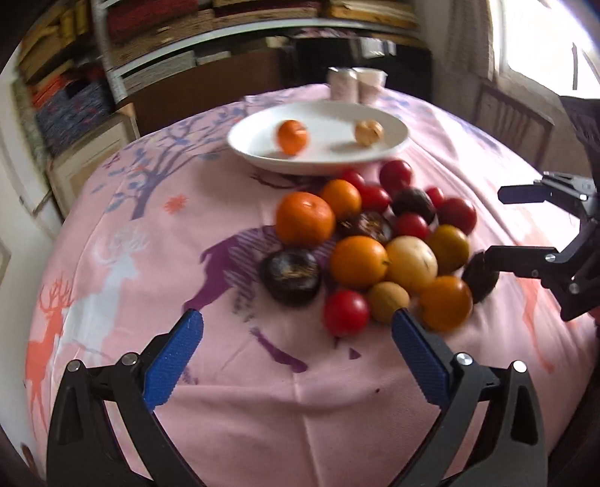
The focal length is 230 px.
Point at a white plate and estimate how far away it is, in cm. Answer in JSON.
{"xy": [332, 149], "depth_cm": 28.5}
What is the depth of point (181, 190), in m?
0.270
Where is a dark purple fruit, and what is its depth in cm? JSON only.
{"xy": [290, 272], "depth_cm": 15.5}
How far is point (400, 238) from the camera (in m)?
0.154
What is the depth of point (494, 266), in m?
0.114
